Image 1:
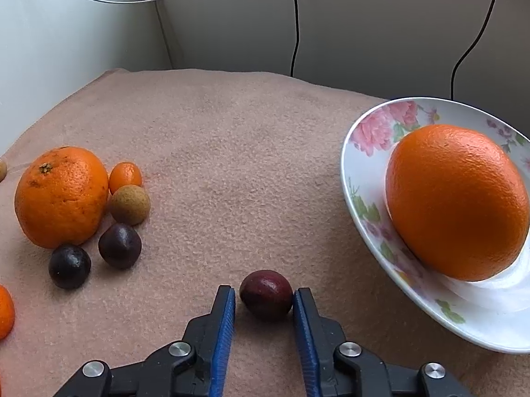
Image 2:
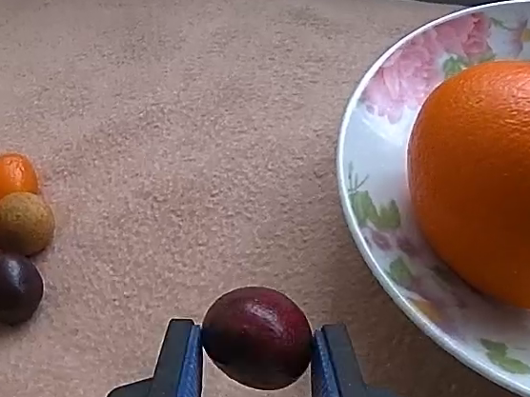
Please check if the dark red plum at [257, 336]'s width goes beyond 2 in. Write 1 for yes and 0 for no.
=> 0
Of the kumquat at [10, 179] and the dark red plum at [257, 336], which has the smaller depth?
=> the dark red plum
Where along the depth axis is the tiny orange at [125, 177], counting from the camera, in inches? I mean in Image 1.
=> 6.8 in
